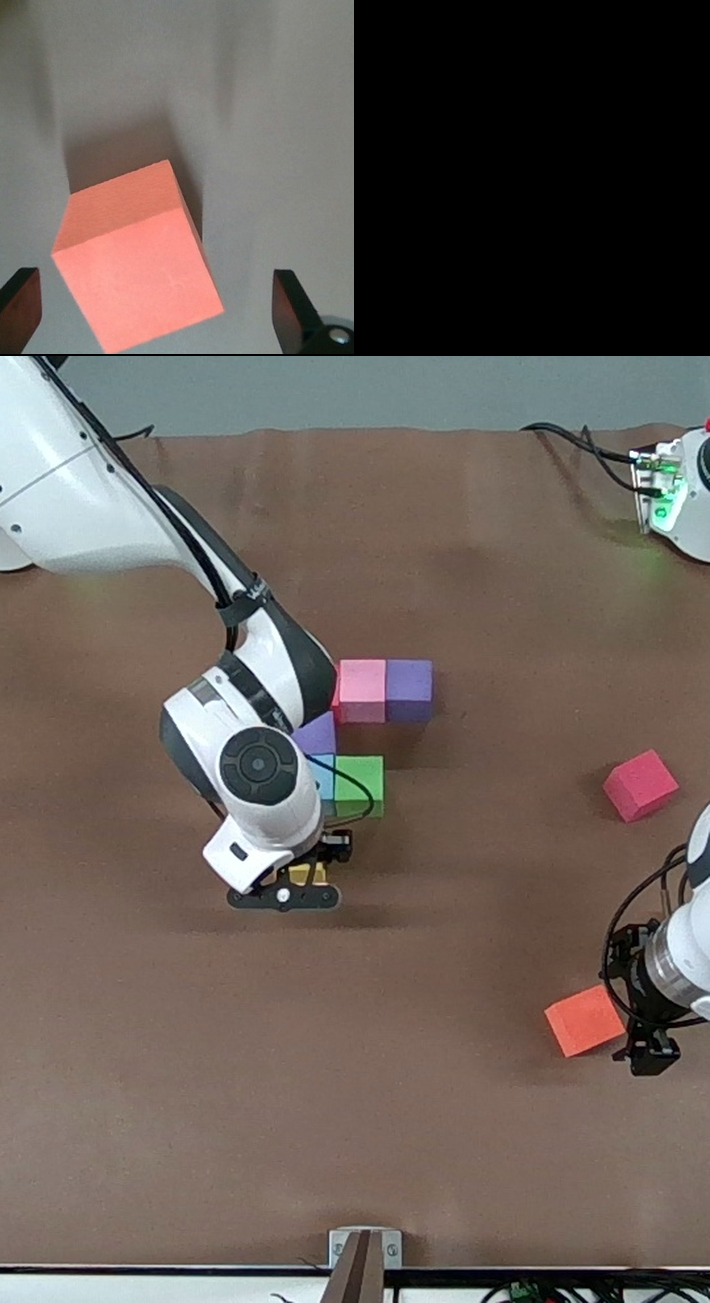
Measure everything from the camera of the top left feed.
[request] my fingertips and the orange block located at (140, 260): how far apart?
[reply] 16 mm.
